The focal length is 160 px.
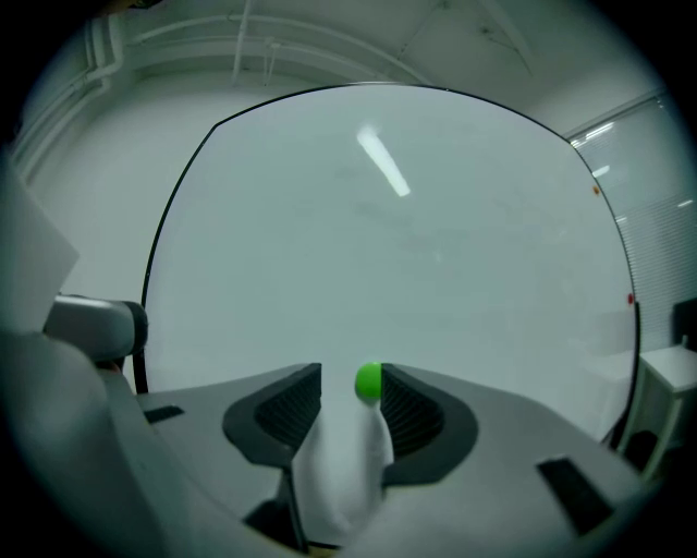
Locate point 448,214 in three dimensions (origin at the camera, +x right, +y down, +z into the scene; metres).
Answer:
(0.105, -0.069, 0.152)

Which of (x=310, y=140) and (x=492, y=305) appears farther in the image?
(x=310, y=140)

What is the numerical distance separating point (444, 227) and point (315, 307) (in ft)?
0.49

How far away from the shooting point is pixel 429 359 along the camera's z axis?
0.12 m

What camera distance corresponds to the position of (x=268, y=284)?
0.510 feet

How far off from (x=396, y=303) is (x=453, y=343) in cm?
6.3

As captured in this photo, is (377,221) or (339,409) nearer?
(339,409)

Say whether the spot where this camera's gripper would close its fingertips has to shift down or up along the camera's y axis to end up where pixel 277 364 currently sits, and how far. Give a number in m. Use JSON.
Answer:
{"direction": "down", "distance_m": 0.027}

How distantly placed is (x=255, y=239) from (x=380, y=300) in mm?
152

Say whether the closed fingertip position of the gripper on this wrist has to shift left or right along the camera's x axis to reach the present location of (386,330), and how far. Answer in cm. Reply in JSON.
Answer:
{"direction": "right", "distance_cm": 3.8}

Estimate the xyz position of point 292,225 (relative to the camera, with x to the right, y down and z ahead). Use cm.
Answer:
(-6.1, -5.9, 16.8)

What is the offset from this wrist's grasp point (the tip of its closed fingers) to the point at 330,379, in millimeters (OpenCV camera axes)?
(-9, 35, 24)

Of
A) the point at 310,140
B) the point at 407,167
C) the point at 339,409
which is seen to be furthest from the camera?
the point at 310,140

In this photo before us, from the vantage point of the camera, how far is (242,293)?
15.7cm

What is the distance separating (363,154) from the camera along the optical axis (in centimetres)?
18.2

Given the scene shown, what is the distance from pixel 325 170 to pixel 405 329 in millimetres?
201

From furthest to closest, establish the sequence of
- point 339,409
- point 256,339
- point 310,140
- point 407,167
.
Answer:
1. point 310,140
2. point 407,167
3. point 256,339
4. point 339,409

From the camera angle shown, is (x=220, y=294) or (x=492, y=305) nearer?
(x=492, y=305)

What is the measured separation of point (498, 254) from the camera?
0.14 m

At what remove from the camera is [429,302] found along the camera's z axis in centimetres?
13.6

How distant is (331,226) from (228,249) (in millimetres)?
131

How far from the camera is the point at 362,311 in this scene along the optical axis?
0.14 m

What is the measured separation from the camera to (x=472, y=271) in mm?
136

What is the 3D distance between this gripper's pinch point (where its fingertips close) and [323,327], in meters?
0.04

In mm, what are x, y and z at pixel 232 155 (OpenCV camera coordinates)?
(-216, -231, 222)

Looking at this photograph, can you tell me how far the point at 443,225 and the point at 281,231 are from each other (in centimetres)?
17.1

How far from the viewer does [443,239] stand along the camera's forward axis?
0.15 metres
